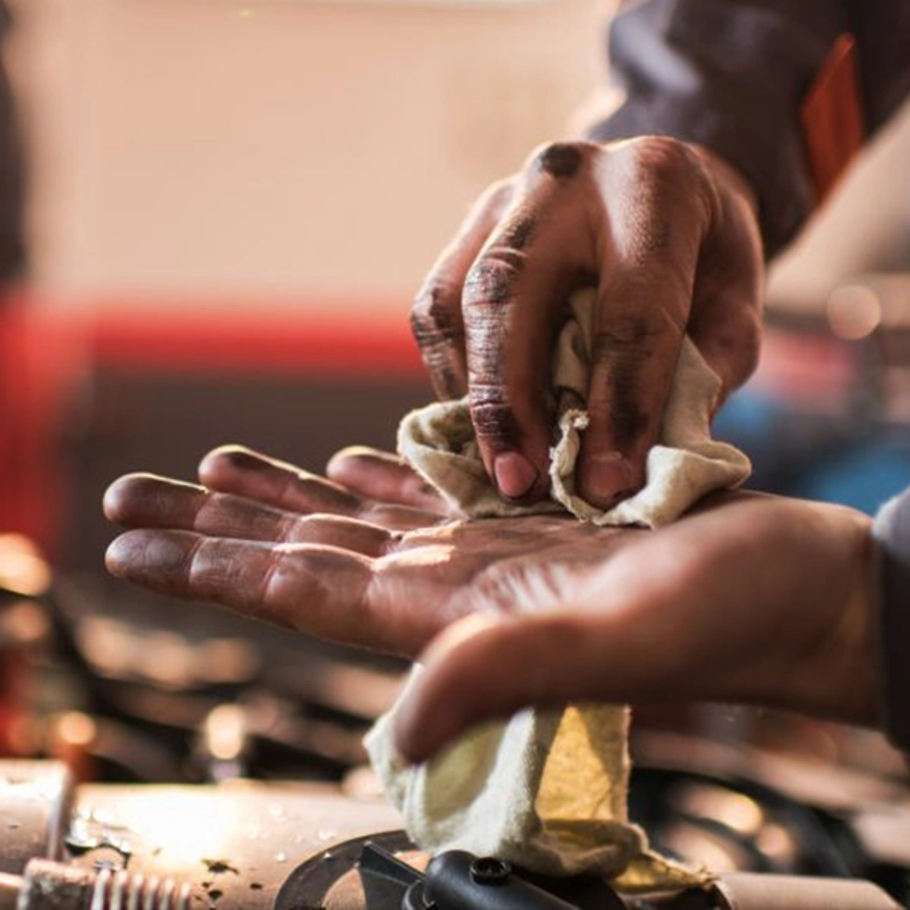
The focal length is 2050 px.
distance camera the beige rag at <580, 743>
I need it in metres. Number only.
0.509
